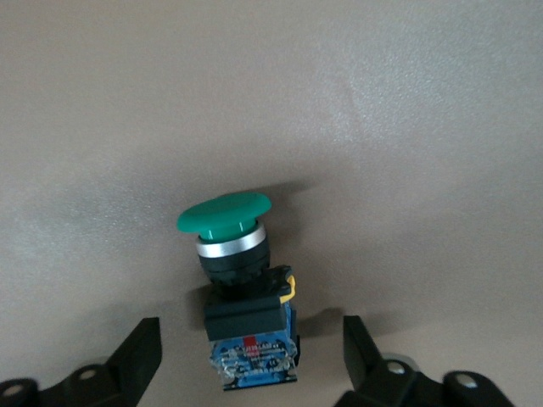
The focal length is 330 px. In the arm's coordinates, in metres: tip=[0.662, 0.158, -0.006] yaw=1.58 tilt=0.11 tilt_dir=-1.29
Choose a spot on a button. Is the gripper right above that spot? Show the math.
Button: at (243, 288)
Where the gripper would land: (252, 324)
Gap right in the image ≈ 0.001 m
Gap up in the image ≈ 0.030 m
Image right, in the arm's axes = (cos(yaw), sin(yaw)) = (cos(1.58), sin(1.58)) = (-0.009, 1.000)
Image up, in the arm's axes = (-sin(yaw), cos(yaw)) = (-1.000, -0.009)
Move = gap right × image right + gap up × image up = 0.001 × (-0.009, 1.000) + 0.030 × (-1.000, -0.009) = (-0.030, 0.001) m
Target = tip + move = (0.662, 0.158) + (-0.030, 0.001) = (0.632, 0.159) m
Distance to move = √((-0.030)² + 0.001²) = 0.030 m
Lined up (within 0.02 m)? 0.030 ≥ 0.02, so no
